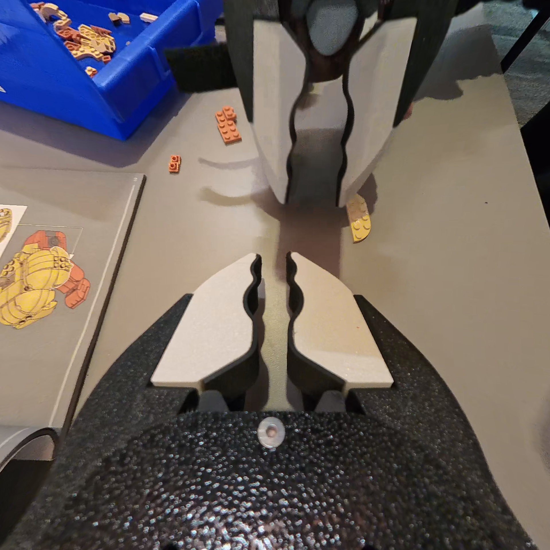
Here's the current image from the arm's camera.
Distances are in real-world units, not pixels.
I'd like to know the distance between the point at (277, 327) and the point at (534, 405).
The distance separating the point at (277, 327) and the point at (534, 405) is roughly 6.4 in.

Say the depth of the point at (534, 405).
From the lens, the point at (534, 405) is about 5.5 in away.

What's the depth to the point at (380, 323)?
The point at (380, 323) appears at a camera distance of 3.2 in.

